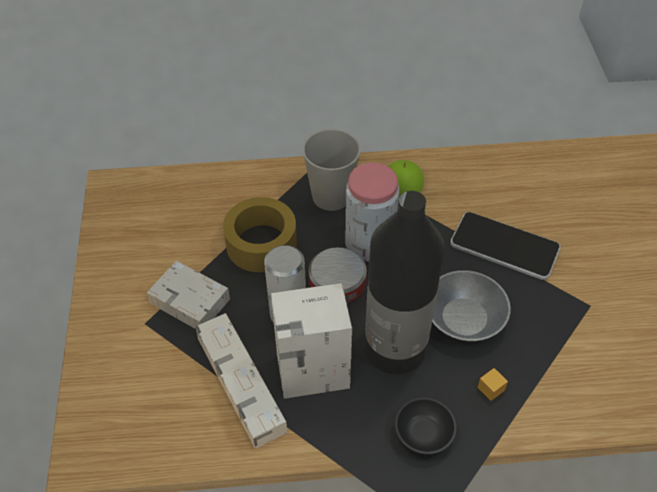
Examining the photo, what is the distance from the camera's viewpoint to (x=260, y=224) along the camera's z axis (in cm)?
128.2

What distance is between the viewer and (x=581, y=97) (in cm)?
240.4

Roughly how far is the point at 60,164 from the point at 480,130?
118.1 centimetres

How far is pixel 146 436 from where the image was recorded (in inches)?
41.86

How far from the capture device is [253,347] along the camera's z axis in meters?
1.146

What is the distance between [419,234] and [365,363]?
0.280 metres

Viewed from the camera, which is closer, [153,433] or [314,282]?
[153,433]

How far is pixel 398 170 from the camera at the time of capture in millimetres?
1275

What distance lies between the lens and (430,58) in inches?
99.09

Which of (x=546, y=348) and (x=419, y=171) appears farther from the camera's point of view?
(x=419, y=171)

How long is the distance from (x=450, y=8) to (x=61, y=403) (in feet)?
6.620

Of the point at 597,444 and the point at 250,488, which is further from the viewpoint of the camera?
the point at 250,488

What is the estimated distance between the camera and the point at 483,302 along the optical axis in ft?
3.880

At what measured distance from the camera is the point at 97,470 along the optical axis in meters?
1.035

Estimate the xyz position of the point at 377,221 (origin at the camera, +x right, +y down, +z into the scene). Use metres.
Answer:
(0.070, -0.035, 1.159)

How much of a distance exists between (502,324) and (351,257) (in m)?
0.238

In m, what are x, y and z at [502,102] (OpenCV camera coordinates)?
(0.511, -0.424, 2.392)
